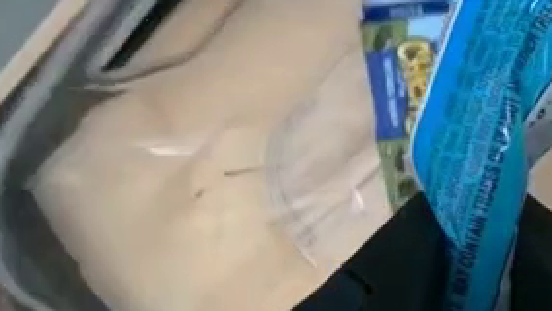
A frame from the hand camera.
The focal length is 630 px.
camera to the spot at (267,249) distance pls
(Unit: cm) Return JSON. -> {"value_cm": 25.8}
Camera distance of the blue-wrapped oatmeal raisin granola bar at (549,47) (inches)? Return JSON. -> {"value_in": 3.0}
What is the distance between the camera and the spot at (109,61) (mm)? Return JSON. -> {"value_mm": 285}
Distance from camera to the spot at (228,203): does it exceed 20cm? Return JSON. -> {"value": true}
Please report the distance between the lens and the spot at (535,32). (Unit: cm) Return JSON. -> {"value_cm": 7.5}
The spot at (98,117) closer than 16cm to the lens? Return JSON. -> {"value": false}
